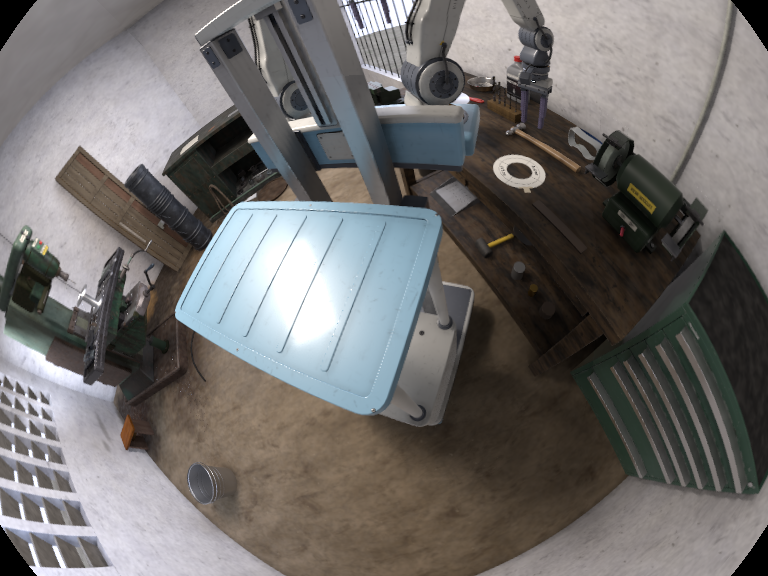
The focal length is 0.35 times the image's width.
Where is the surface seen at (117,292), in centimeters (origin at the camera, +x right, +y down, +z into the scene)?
(-200.1, 3.4, 134.2)

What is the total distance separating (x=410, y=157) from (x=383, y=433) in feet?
4.28

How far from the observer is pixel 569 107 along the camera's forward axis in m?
0.78

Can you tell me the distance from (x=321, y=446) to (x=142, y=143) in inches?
144.00

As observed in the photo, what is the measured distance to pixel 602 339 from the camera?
1.18 metres

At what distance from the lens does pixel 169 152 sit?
236.6 centimetres

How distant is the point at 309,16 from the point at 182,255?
3149 millimetres

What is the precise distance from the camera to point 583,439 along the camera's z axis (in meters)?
0.99

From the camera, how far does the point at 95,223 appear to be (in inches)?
65.81

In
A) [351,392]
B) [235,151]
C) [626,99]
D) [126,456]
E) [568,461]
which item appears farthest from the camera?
[235,151]

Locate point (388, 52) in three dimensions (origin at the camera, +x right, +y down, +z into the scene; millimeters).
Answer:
(100, -5252, 4465)

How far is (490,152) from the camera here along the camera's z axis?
80.7 cm

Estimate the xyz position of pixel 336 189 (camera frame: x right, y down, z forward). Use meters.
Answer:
(-0.419, -0.869, 2.269)

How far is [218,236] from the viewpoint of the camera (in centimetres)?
53.2

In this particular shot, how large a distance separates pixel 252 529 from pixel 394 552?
0.95m

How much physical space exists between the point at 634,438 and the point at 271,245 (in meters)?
1.42

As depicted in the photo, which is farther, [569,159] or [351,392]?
[569,159]

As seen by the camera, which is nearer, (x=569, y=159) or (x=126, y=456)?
(x=569, y=159)

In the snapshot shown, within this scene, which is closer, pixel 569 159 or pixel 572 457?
pixel 569 159

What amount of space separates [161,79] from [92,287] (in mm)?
2622

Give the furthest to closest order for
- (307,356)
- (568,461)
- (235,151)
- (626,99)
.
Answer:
(235,151) → (568,461) → (626,99) → (307,356)

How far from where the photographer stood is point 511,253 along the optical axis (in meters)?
1.31

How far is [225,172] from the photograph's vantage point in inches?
100.62
